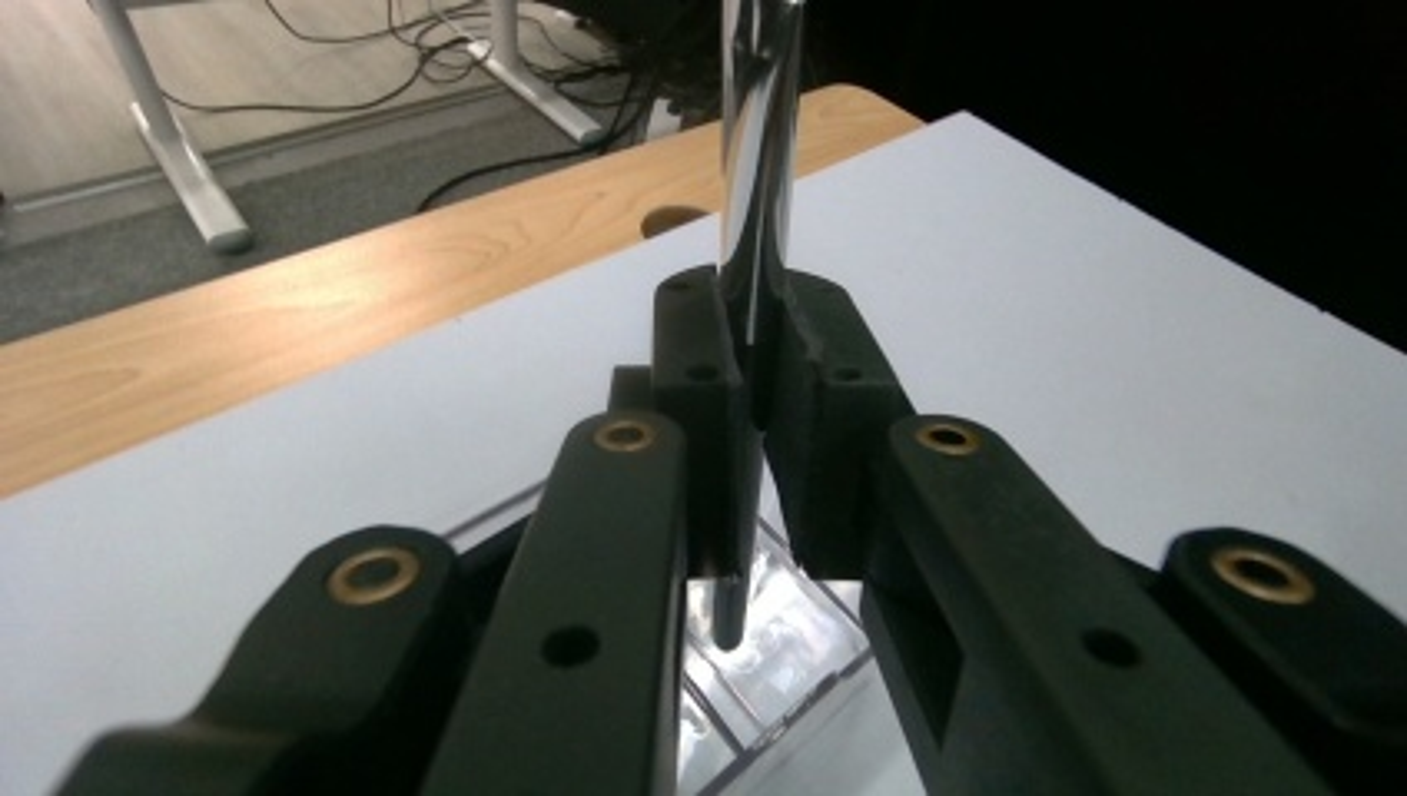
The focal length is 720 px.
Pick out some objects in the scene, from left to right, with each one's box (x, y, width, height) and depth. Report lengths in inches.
- white table leg: [90, 0, 162, 252], 48.3 in
- white table leg: [468, 0, 136, 146], 68.1 in

